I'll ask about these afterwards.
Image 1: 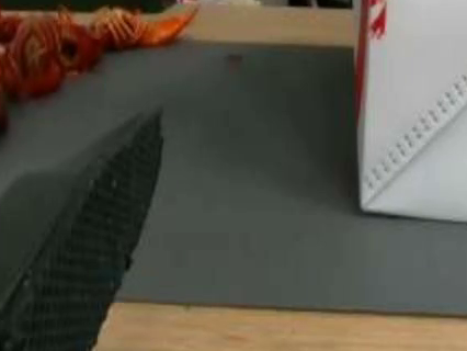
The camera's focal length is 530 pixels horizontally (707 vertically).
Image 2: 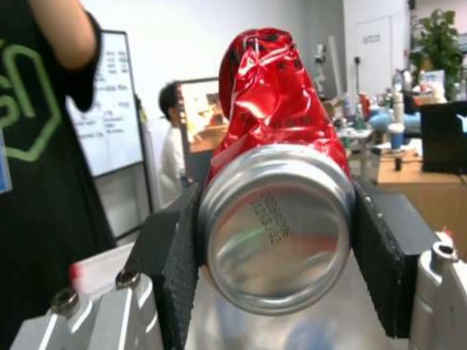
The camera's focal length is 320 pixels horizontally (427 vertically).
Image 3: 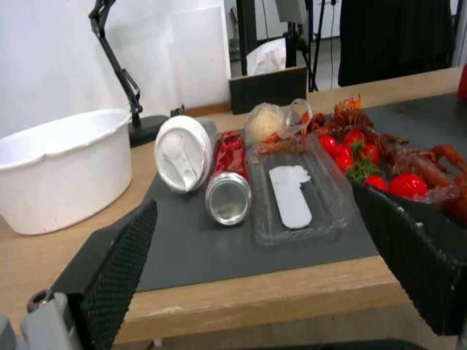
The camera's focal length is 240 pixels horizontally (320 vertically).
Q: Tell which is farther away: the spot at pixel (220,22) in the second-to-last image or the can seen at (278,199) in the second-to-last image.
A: spot at pixel (220,22) in the second-to-last image
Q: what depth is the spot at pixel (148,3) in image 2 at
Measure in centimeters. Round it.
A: 334
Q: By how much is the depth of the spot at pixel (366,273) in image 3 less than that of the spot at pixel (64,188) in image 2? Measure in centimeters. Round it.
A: 49
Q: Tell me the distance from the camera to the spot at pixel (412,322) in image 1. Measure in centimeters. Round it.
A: 19
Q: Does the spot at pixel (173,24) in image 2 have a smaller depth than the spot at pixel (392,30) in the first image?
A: No.
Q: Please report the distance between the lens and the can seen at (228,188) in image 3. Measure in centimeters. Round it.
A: 28
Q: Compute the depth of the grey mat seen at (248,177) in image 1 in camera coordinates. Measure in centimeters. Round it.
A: 30
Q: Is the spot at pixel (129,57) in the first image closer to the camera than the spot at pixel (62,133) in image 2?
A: Yes.
